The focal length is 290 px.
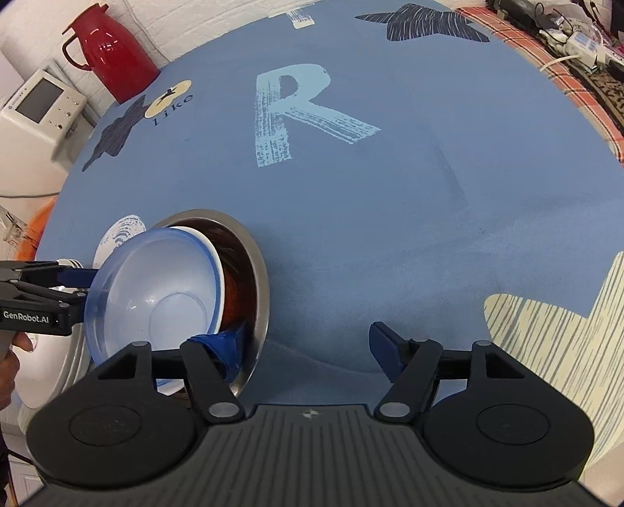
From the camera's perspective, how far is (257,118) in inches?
11.91

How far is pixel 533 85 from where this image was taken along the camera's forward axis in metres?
0.22

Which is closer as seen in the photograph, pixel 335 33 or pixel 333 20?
pixel 335 33

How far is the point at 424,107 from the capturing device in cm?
24.0

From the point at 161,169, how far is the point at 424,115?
1.007ft

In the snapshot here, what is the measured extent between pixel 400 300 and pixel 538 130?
216 mm

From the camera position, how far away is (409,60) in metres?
0.28

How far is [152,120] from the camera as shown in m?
0.41

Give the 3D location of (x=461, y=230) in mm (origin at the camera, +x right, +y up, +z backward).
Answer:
(102, 16, -180)

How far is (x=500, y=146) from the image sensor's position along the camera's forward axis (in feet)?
0.65

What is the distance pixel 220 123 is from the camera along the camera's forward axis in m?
0.32

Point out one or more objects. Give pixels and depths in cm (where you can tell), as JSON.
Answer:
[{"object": "red thermos", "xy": [110, 50], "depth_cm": 44.0}, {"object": "translucent blue bowl", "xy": [155, 296], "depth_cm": 16.4}, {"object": "reddish bowl", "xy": [229, 296]}]

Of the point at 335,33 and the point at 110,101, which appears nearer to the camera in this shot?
the point at 335,33

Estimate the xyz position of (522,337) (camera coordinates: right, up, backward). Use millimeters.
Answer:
(128, -51, -137)

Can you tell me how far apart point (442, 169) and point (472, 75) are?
163 mm

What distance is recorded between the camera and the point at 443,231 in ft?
0.60

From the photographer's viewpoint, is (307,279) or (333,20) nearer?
(307,279)

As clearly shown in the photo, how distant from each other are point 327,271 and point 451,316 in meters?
0.09
